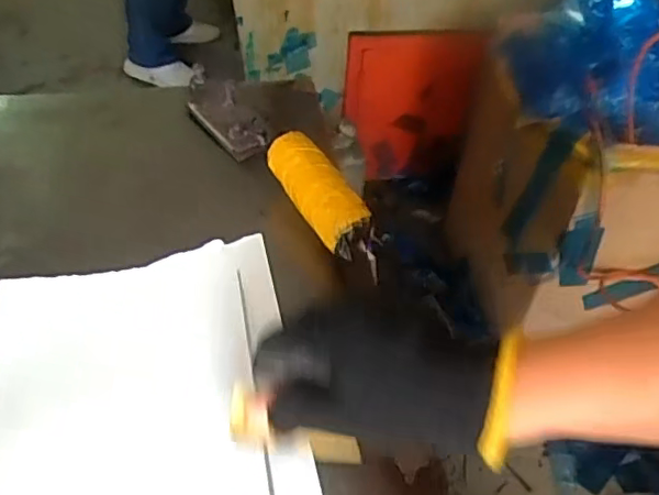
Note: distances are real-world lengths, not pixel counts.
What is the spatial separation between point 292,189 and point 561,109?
734 millimetres

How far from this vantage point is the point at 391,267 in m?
1.357

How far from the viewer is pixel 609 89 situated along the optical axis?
3.345 feet

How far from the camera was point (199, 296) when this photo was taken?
42.4cm

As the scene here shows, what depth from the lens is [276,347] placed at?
0.330 meters

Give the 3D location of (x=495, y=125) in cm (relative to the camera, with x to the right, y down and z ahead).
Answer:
(30.4, -22.2, 115.7)

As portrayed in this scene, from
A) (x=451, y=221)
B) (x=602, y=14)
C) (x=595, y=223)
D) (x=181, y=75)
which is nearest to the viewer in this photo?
(x=595, y=223)

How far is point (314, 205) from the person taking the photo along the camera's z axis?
0.437 metres

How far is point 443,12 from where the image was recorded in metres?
1.328

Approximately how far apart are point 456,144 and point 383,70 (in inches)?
11.43

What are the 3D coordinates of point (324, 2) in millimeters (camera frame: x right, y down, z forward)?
(-9, -456, 1195)

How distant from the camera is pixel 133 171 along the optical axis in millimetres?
536

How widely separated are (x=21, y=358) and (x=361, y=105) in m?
1.123

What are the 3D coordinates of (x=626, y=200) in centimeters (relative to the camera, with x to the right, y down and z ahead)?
(45.7, -7.2, 96.5)

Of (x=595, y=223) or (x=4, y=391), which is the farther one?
(x=595, y=223)

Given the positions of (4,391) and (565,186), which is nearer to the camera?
(4,391)

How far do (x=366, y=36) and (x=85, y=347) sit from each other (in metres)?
0.970

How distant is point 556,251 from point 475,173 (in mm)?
360

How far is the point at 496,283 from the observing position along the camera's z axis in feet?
4.088

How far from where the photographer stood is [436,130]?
1.523 meters

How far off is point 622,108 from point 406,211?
0.625 metres

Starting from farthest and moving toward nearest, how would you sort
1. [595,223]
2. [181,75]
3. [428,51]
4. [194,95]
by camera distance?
[181,75], [428,51], [595,223], [194,95]
